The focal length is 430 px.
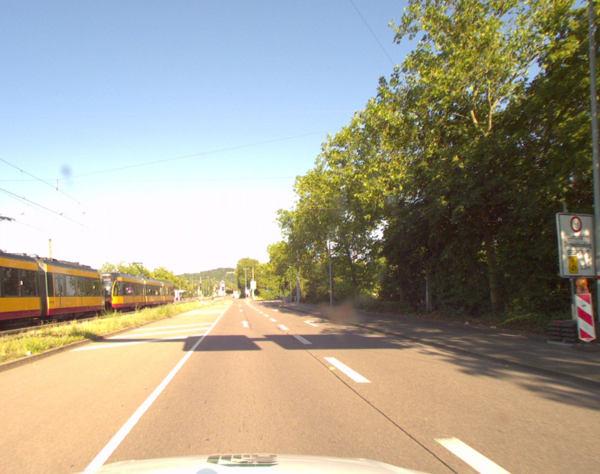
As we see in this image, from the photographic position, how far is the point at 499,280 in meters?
17.5

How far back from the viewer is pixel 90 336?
42.9ft

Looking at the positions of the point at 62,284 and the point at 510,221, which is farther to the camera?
the point at 62,284

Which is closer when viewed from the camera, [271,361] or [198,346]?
[271,361]

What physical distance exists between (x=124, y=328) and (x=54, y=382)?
10.9 meters

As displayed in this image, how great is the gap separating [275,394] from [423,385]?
8.36ft

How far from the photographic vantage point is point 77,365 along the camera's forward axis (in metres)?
8.43

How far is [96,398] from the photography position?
5646mm

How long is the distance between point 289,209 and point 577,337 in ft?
125

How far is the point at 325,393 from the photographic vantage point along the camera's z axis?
6.37 meters

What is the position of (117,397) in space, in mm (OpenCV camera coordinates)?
(-2707, 2328, 5789)

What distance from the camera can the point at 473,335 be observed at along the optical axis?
14397 millimetres

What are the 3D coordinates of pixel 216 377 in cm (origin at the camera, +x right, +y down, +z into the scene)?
(-155, 255, 752)

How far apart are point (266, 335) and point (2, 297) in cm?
1222

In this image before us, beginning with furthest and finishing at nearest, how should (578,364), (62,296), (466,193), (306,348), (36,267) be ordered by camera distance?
(62,296), (36,267), (466,193), (306,348), (578,364)

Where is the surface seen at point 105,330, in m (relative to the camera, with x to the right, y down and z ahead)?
(-7.35, 3.43, 14.93)

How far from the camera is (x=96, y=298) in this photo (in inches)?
1183

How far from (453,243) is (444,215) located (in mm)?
1408

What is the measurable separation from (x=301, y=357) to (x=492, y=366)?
13.2 ft

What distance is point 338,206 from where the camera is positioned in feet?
95.9

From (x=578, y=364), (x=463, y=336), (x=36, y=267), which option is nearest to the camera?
(x=578, y=364)

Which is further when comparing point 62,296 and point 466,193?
point 62,296

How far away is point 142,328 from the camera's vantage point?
751 inches
